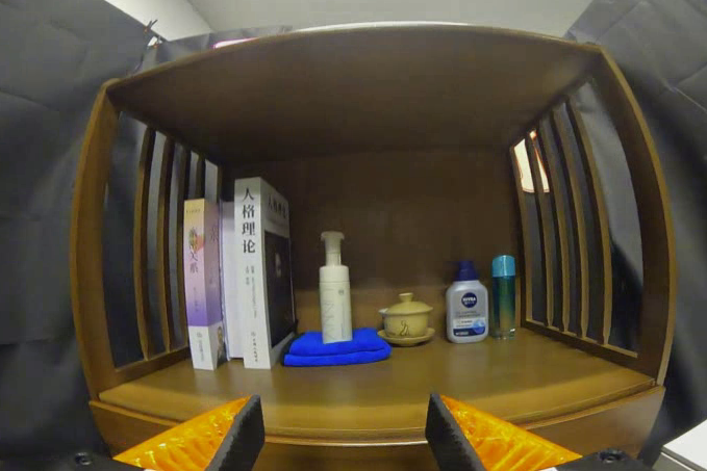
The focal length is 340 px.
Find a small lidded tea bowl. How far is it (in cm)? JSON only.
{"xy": [406, 318], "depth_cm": 46.9}
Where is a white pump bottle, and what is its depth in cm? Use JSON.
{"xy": [334, 289], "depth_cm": 46.6}
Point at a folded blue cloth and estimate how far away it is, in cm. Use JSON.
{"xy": [337, 348], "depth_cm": 40.9}
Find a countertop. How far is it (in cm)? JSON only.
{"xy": [405, 393], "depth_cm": 30.0}
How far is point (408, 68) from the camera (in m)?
0.307
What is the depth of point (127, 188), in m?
0.801
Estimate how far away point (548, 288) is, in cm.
44.8
